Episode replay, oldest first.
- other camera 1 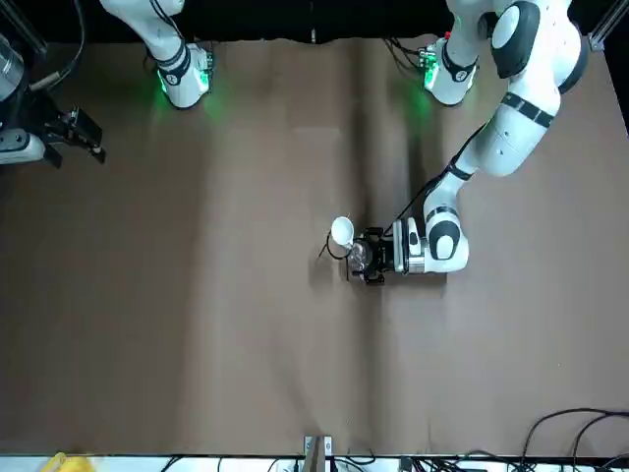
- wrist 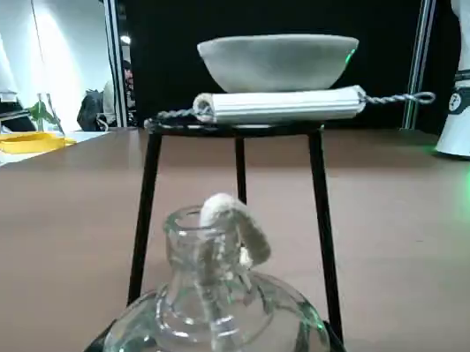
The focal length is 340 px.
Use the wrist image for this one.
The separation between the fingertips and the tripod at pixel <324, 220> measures 6.7 centimetres.
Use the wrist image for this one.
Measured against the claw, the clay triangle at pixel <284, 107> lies right.
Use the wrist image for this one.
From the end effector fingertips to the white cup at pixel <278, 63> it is 11.3 centimetres.
